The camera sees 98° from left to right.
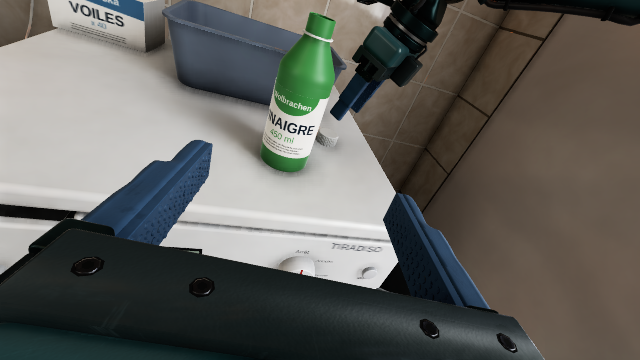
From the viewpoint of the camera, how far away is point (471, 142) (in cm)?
101.5

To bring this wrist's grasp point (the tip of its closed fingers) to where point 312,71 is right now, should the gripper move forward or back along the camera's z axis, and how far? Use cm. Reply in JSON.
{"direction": "forward", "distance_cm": 15.0}

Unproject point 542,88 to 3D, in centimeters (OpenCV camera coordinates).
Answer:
(64.8, -26.7, 80.7)

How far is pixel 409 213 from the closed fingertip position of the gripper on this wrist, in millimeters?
57

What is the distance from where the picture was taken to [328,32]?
0.30m

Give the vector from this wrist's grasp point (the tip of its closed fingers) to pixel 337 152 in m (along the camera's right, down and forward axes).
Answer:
(0.038, -0.049, 0.320)

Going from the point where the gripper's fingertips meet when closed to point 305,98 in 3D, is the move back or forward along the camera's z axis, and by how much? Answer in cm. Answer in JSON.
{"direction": "forward", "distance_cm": 16.3}

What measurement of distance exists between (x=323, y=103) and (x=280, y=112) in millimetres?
53

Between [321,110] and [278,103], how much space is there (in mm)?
52

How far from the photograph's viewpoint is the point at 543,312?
0.72 meters

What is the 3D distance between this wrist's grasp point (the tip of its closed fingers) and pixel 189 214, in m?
0.18

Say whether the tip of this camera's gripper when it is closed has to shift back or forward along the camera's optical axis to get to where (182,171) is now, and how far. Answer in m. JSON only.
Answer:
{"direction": "back", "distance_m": 0.042}

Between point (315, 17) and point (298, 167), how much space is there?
179 millimetres

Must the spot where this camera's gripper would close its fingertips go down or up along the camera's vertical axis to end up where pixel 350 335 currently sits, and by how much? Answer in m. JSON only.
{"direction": "down", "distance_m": 0.029}

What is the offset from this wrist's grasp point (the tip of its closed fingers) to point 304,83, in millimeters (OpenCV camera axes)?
(-9, -109, 153)

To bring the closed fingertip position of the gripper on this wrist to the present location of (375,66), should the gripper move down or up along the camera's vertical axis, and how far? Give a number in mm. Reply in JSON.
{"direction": "up", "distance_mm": 145}

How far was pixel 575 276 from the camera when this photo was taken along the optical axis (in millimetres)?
668

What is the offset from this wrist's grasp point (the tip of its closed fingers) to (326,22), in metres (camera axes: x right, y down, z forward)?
(0.015, -0.167, 0.136)

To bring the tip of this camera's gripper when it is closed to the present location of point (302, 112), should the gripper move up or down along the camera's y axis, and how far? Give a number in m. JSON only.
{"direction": "up", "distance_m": 0.082}

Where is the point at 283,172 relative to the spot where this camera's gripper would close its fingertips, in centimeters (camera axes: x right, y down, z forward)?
(-4.1, -1.3, 22.5)
